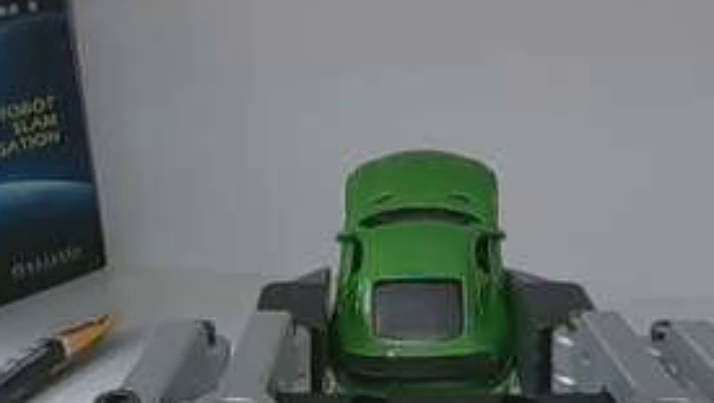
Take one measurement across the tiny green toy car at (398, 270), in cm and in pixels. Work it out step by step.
Actual size ≈ 3.0 cm
Edge pixels: (341, 270), (502, 270)
Apparent size = 502 − 341 = 161 px
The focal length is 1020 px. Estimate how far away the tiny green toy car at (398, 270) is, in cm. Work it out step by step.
Distance = focal length × actual size ÷ apparent size = 1020 × 3.0 ÷ 161 = 19.0 cm
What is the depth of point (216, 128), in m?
0.510
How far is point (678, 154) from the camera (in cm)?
36.6
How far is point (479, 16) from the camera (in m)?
0.405
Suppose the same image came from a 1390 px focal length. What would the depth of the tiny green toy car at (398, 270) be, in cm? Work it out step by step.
Distance = focal length × actual size ÷ apparent size = 1390 × 3.0 ÷ 161 = 25.9 cm
